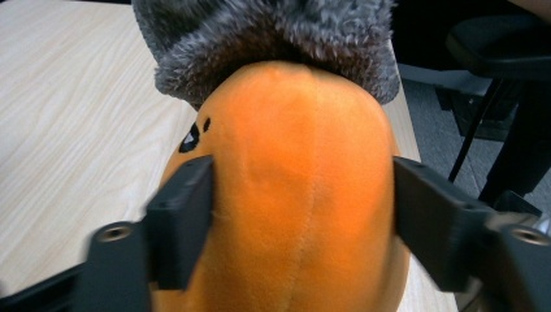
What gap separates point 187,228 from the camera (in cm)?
6.9

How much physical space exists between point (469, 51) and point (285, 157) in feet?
0.964

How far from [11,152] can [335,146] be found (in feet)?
0.969

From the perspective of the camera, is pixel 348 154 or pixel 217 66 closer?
pixel 348 154

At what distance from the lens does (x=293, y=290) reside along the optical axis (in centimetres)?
7.7

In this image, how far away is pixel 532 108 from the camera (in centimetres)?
34.5

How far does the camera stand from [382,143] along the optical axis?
89 millimetres

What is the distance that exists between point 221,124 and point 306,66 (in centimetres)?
3.6

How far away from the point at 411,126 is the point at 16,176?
0.350 meters

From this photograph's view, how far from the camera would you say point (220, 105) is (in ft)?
0.295

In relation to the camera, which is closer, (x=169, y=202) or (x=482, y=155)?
(x=169, y=202)

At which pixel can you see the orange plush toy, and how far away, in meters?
(293, 195), 0.079 meters

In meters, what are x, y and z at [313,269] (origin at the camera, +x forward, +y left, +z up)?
(0.077, -0.011, -0.031)

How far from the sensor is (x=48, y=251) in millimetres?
188

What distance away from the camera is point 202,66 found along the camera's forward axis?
0.375 ft

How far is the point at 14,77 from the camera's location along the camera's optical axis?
31.5 cm

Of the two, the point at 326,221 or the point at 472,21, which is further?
the point at 472,21

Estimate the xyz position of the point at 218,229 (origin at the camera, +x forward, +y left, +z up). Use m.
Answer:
(0.083, 0.017, -0.022)
